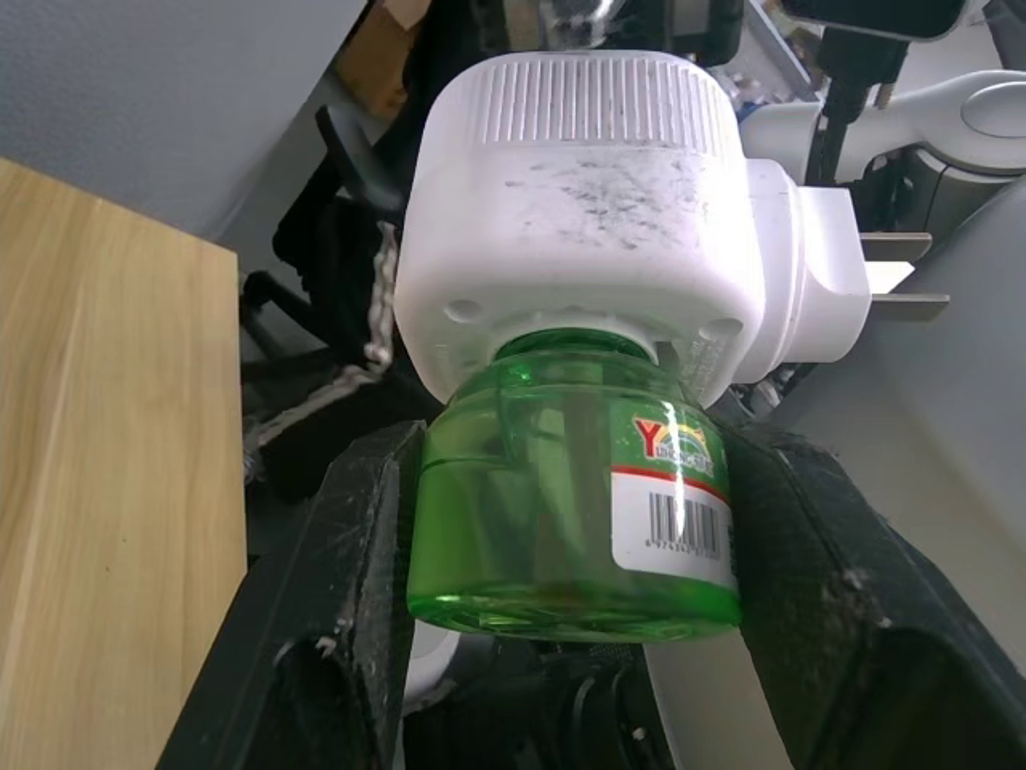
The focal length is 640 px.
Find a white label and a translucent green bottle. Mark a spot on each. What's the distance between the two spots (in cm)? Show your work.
White label: at (670, 525), depth ≈ 7.1 cm
Translucent green bottle: at (574, 509), depth ≈ 6.9 cm
Gap in the image plane ≈ 1.1 cm
Depth gap = 7.1 − 6.9 = 0.2 cm
Distance = √(gap in the image plane² + depth gap²) = √(1.1² + 0.2²) = 1.1 cm
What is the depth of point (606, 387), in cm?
7.6
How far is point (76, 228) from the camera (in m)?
0.382
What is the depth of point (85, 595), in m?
0.257
